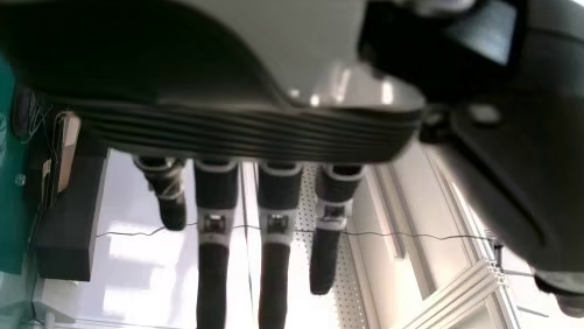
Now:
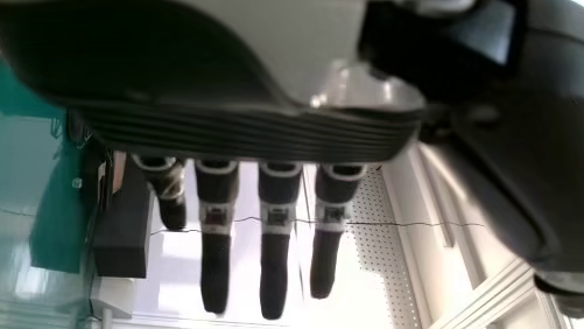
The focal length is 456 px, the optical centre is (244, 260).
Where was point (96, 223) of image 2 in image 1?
[40, 223]
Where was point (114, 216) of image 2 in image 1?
[59, 216]
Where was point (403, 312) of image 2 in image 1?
[352, 321]
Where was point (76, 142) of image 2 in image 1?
[20, 137]
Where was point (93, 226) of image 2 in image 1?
[37, 227]
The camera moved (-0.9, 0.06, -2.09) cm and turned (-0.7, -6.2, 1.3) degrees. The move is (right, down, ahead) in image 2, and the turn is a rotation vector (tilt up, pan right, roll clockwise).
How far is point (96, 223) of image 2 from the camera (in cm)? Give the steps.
In image 1: (40, 223)
Lens distortion: too large to triangulate
Estimated depth ≈ 90.9 cm
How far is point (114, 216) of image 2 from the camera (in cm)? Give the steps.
In image 1: (59, 216)
Lens distortion: too large to triangulate
Estimated depth ≈ 92.9 cm
